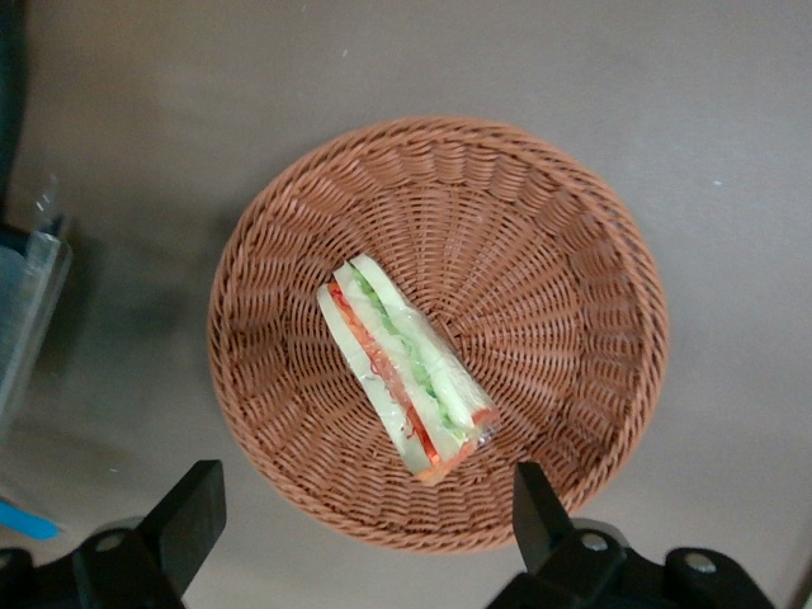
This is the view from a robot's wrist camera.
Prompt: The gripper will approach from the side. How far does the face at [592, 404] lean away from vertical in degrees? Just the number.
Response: 31

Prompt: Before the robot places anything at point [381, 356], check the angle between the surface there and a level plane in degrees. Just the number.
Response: 48

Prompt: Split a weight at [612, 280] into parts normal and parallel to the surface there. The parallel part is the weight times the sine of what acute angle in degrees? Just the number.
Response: 64

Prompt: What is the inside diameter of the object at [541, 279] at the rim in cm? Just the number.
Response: 27.4

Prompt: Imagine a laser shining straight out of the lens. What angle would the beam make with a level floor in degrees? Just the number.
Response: 77

